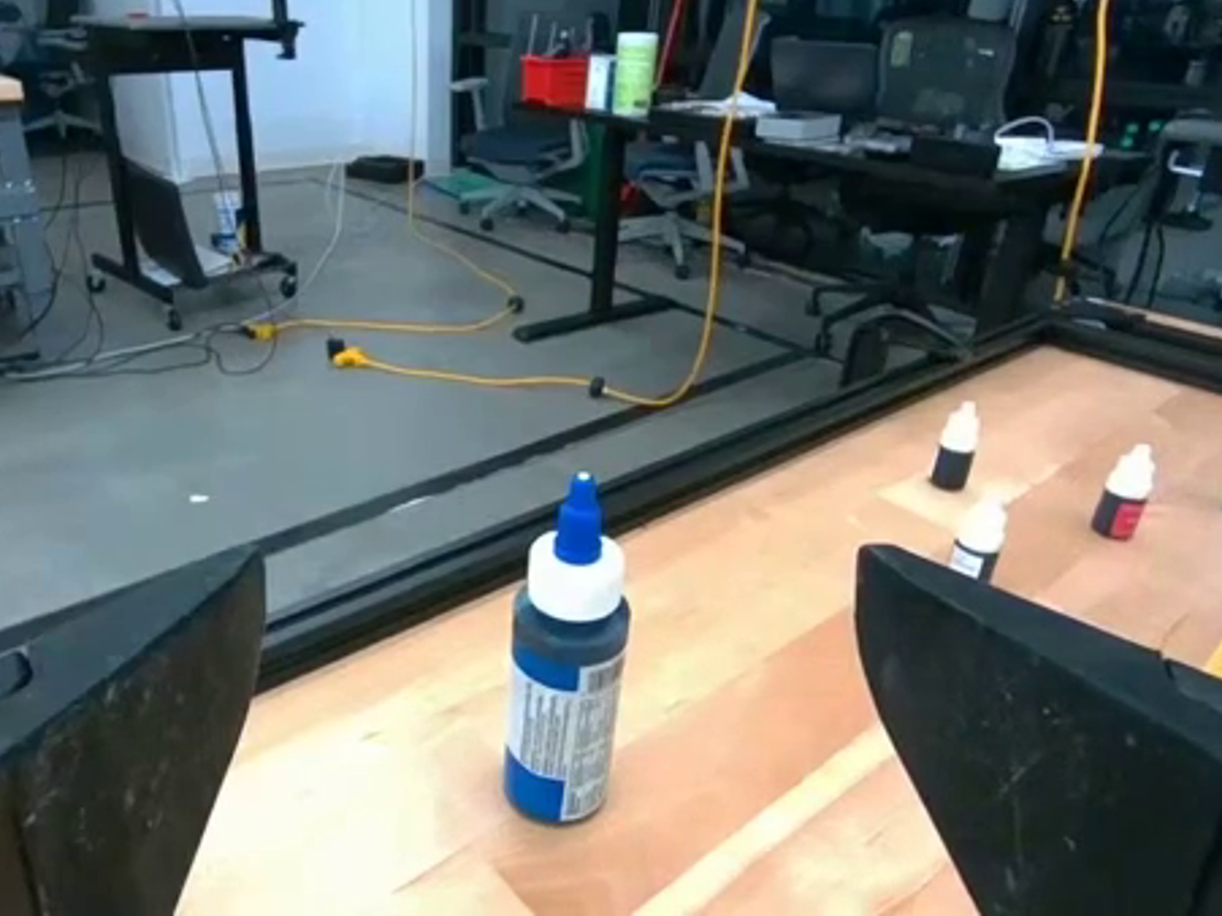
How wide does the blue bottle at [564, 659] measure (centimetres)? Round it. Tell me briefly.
Around 3 cm across.
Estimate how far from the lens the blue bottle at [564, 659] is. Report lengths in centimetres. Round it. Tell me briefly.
25 cm or so.
